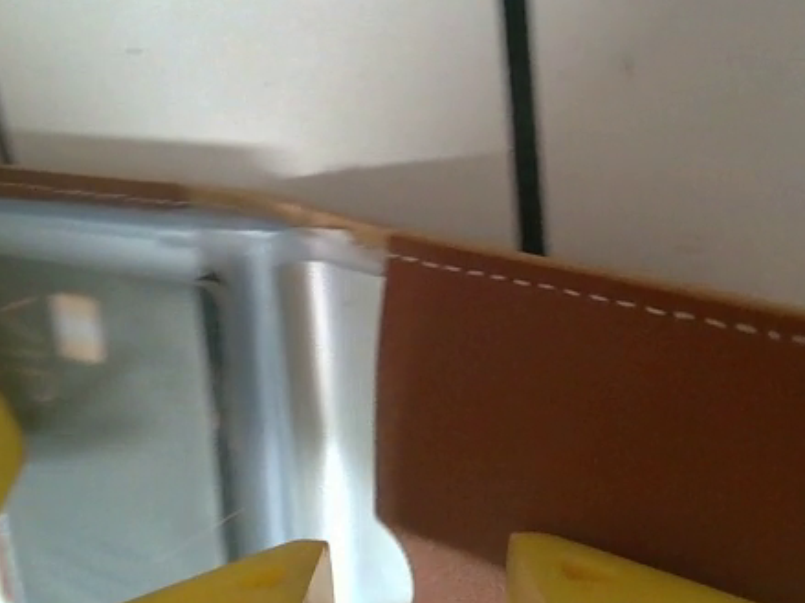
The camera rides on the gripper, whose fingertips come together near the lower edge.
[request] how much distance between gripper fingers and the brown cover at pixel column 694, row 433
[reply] 3.9 cm
